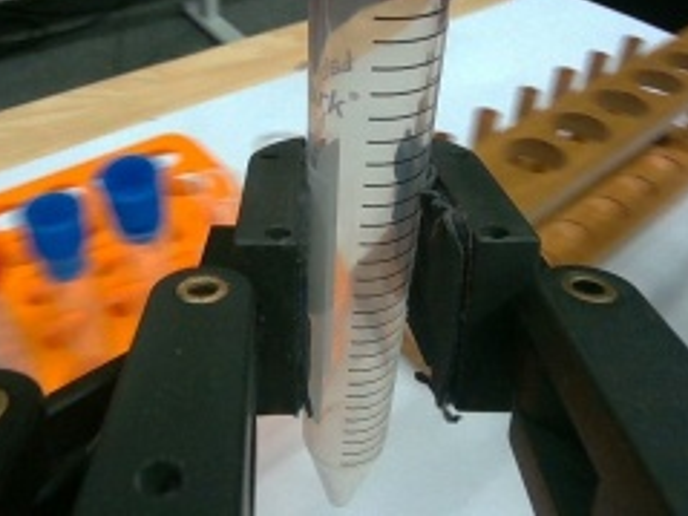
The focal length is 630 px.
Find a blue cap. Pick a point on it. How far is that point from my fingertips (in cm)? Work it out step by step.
Where the fingertips would meet: pixel (352, 212), depth ≈ 11.4 cm
Blue cap: pixel (56, 208), depth ≈ 15.4 cm
Forward = object depth - fingertip depth = 15.4 - 11.4 = 4.0 cm
Right of the fingertips ≈ -7.0 cm
Down from the fingertips ≈ 0.2 cm
Distance = √(forward² + right² + down²) = √(4.0² + (-7.0)² + 0.2²) = 8.1 cm
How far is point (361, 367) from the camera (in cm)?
9.2
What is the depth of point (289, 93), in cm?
41.9
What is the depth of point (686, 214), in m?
0.331
